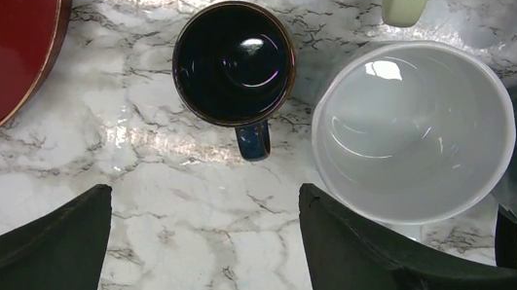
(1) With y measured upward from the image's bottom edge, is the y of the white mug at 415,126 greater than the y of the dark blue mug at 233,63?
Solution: no
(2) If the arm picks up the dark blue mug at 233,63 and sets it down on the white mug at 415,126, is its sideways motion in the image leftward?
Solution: no
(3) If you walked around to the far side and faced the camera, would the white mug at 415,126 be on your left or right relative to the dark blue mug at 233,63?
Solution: left
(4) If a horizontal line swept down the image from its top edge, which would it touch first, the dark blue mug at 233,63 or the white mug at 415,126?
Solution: the dark blue mug
